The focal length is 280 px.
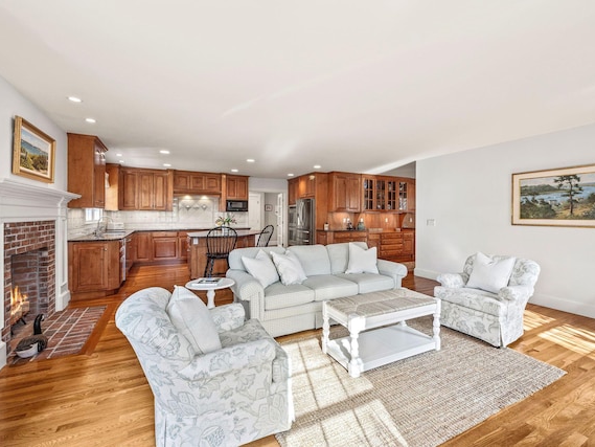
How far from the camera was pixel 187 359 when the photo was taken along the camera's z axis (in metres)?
1.44

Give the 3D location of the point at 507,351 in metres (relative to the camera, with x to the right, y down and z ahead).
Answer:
(2.01, 1.22, 2.70)

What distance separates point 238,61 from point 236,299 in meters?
2.48

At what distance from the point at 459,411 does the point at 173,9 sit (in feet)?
9.97

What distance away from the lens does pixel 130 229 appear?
23.1 feet

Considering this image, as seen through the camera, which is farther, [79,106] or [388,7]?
[79,106]

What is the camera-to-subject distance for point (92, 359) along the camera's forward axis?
255 centimetres

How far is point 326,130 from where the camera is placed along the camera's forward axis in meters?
3.84

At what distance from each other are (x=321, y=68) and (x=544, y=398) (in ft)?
9.59

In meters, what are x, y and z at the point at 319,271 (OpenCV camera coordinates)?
(0.30, 0.64, 3.80)

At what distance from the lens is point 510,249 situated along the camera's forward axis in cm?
437

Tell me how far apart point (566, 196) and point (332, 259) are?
3.24m

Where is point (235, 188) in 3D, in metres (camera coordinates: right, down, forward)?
(-1.73, -0.97, 8.02)

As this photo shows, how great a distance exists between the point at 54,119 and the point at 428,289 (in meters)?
5.85

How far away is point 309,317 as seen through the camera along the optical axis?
10.4 ft

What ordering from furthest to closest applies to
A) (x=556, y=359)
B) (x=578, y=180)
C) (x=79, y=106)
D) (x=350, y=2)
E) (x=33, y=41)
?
1. (x=578, y=180)
2. (x=79, y=106)
3. (x=556, y=359)
4. (x=33, y=41)
5. (x=350, y=2)

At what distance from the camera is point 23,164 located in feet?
9.32

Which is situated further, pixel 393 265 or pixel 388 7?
pixel 393 265

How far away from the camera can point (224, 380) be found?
154 centimetres

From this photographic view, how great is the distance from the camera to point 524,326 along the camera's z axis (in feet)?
10.9

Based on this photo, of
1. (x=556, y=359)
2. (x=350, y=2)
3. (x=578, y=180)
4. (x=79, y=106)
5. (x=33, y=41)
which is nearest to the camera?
(x=350, y=2)

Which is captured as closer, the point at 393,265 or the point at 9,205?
the point at 9,205

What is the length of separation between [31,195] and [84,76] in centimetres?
137
